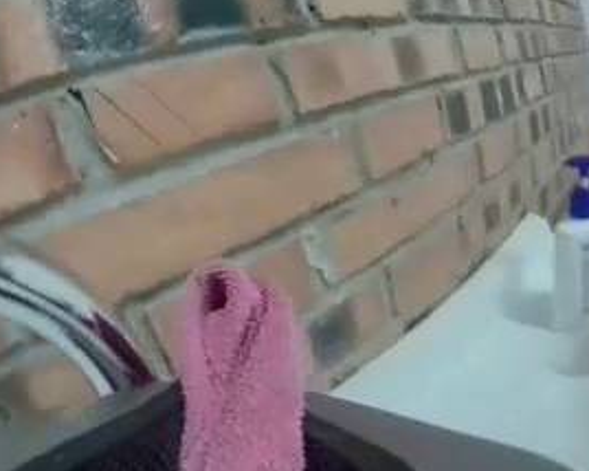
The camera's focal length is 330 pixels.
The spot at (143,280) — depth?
In camera coordinates, the spot at (143,280) has a depth of 0.165 m.

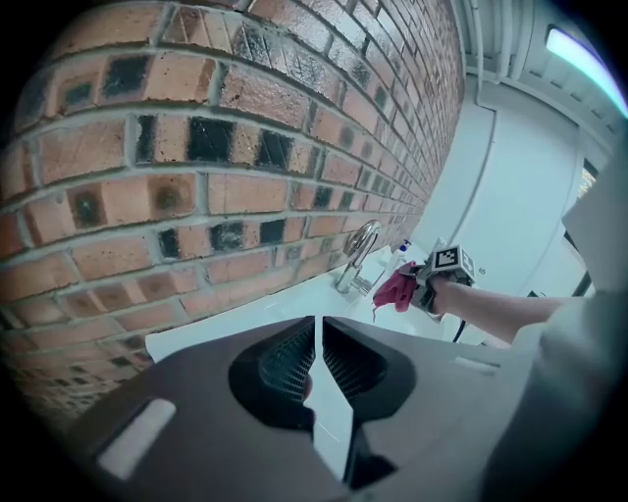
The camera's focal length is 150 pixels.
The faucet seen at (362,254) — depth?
In camera coordinates, the faucet seen at (362,254) has a depth of 0.396 m.

